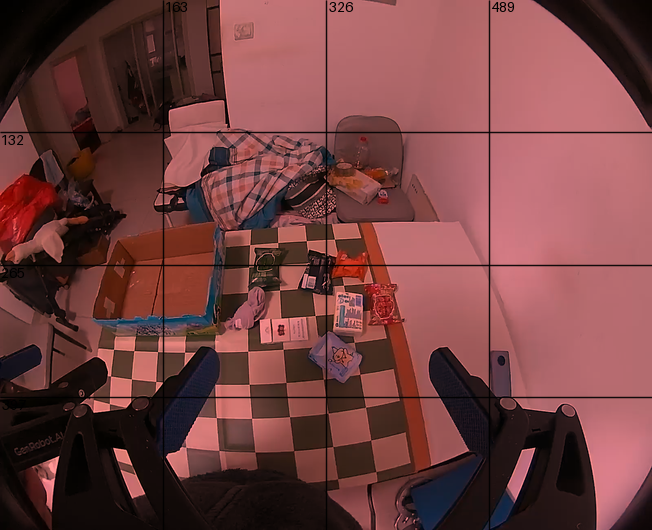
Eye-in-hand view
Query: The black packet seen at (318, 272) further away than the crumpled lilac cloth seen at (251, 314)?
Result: Yes.
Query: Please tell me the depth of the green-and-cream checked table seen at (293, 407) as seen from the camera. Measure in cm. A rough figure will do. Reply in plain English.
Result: The distance from the camera to the green-and-cream checked table seen at (293, 407) comes out to 48 cm.
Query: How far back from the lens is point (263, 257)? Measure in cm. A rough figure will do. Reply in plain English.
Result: The distance from the camera to point (263, 257) is 63 cm.
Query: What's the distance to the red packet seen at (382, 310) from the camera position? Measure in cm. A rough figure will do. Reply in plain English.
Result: From the look of it, the red packet seen at (382, 310) is 59 cm from the camera.
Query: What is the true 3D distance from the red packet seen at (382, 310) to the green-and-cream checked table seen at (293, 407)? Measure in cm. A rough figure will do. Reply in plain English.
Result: distance from the red packet seen at (382, 310) to the green-and-cream checked table seen at (293, 407) is roughly 31 cm
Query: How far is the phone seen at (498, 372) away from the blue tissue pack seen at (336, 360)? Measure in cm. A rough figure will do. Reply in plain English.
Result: Going straight from the phone seen at (498, 372) to the blue tissue pack seen at (336, 360) covers 45 cm.
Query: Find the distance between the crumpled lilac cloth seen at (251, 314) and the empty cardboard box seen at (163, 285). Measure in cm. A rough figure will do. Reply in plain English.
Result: Straight-line distance, the crumpled lilac cloth seen at (251, 314) to the empty cardboard box seen at (163, 285): 29 cm.
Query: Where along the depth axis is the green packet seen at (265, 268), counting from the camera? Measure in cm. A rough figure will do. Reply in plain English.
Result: In this image, the depth of the green packet seen at (265, 268) is roughly 61 cm.
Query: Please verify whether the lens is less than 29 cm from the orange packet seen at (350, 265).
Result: No.
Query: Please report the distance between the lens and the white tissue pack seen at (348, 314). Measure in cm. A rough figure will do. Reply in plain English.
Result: From the look of it, the white tissue pack seen at (348, 314) is 56 cm from the camera.
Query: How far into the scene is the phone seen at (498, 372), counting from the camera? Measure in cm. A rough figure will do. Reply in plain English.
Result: The range from the camera to the phone seen at (498, 372) is 52 cm.
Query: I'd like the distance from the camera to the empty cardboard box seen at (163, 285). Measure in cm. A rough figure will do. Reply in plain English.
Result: Looking through the camera, the empty cardboard box seen at (163, 285) is about 59 cm away.
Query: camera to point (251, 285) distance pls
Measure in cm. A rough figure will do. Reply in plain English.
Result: Point (251, 285) appears at a camera distance of 60 cm.
